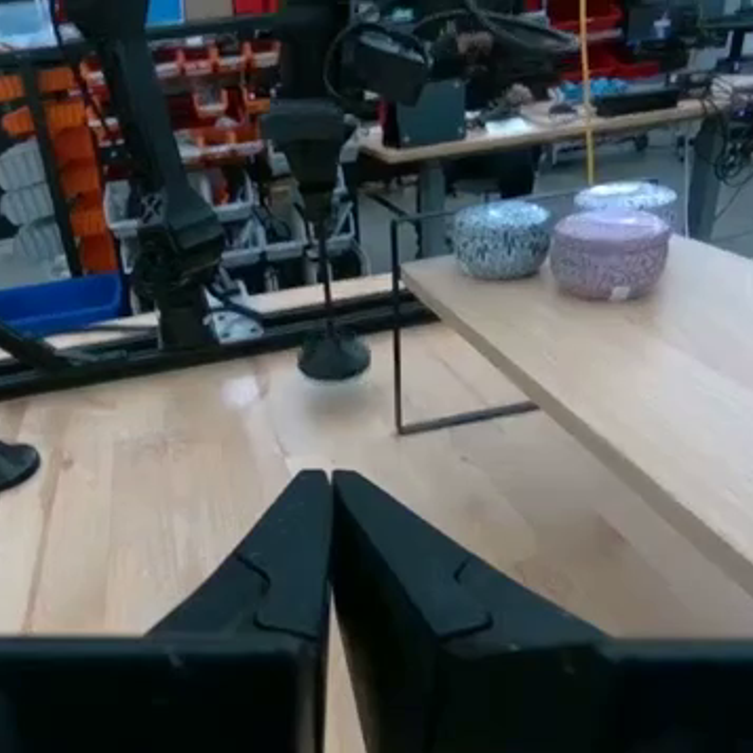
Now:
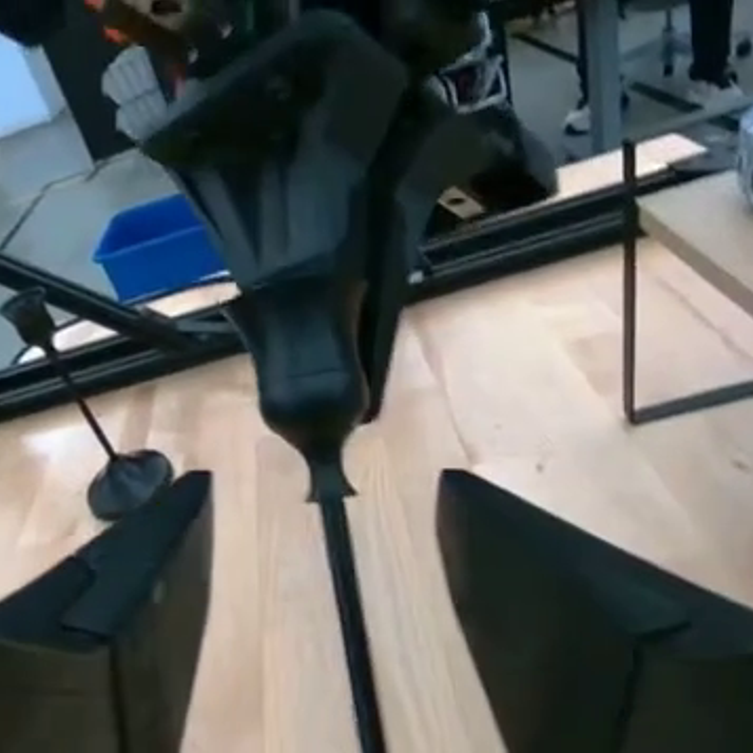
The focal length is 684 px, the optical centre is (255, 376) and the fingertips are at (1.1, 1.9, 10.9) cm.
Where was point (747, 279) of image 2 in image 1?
[458, 311]
